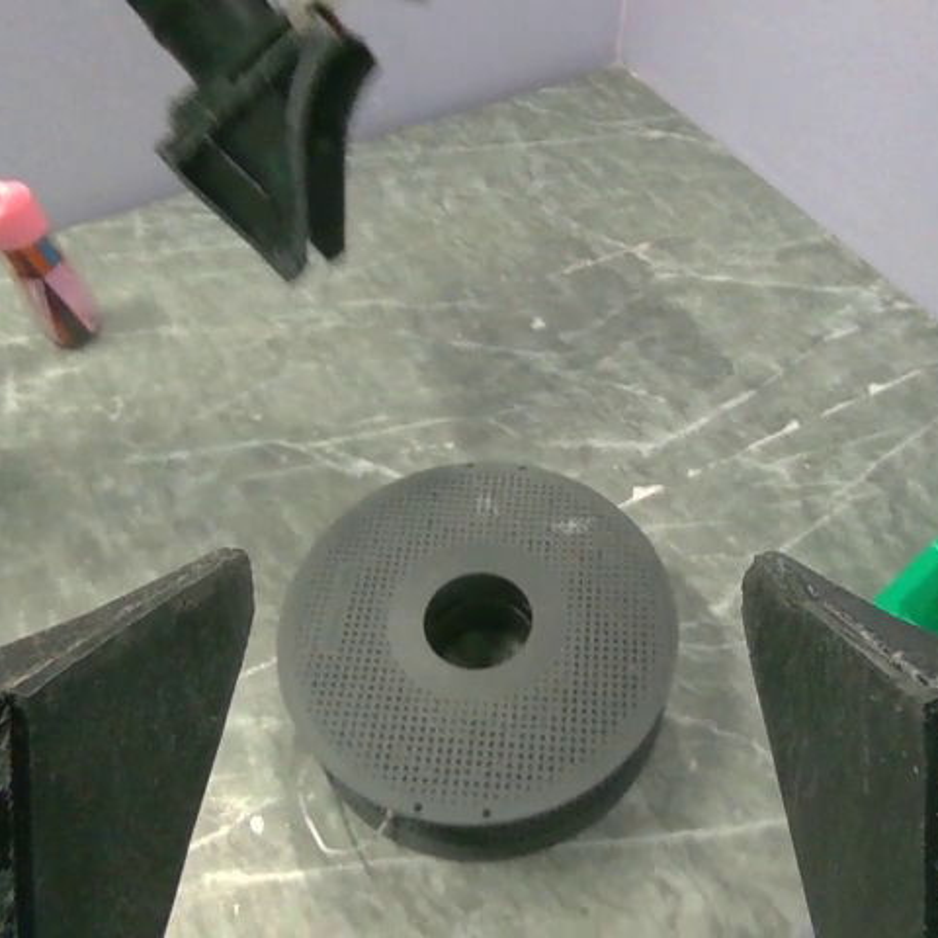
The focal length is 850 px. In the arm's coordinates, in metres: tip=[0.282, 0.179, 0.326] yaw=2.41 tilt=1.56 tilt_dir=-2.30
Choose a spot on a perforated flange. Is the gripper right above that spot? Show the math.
Perforated flange: at (481, 630)
Spot straight below the gripper: (526, 936)
Gap right in the picture: about -0.025 m
Gap up in the picture: about 0.144 m
Picture right, in the arm's axes = (cos(yaw), sin(yaw)) = (cos(2.41), sin(2.41)) = (-0.744, 0.668)
Picture up, in the arm's axes = (-sin(yaw), cos(yaw)) = (-0.668, -0.744)
Move = gap right * picture right + gap up * picture up = -0.025 * (-0.744, 0.668) + 0.144 * (-0.668, -0.744) = (-0.078, -0.124) m
Goal = tip + move = (0.282, 0.179) + (-0.078, -0.124) = (0.204, 0.055) m
Length of the move = sqrt((-0.078)^2 + (-0.124)^2) = 0.146 m
Lined up (within 0.02 m)? 0.146 >= 0.02, so no
